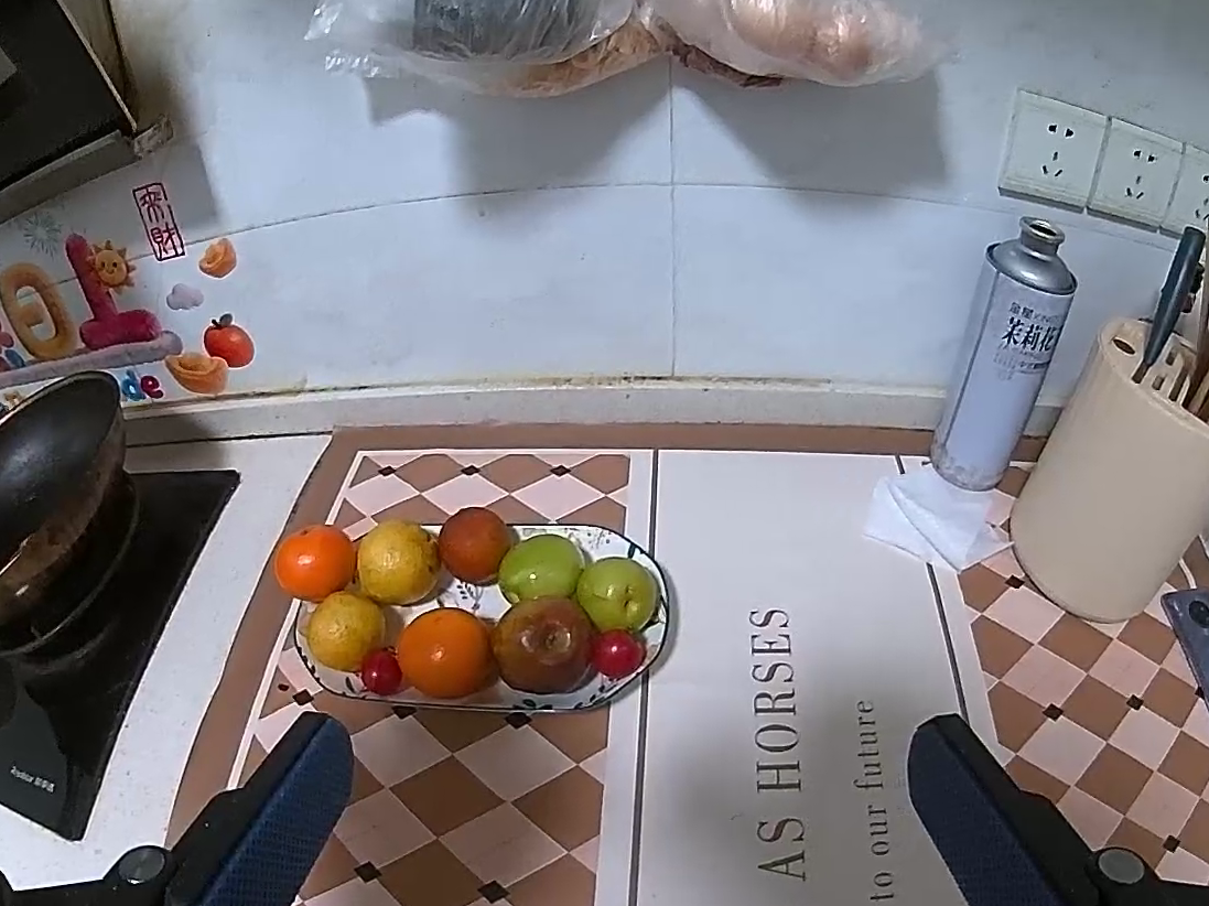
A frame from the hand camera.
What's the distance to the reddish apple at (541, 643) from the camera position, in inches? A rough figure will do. Roughly 16 inches.
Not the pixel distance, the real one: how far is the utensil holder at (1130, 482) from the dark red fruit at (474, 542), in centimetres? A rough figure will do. Estimated: 46 centimetres.
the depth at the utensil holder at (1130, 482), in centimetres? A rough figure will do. Roughly 37 centimetres.
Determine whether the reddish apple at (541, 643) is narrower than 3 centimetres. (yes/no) No.
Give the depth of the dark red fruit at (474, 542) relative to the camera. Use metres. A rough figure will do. It's about 0.46 metres away.
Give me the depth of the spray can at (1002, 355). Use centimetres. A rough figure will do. Around 46 centimetres.
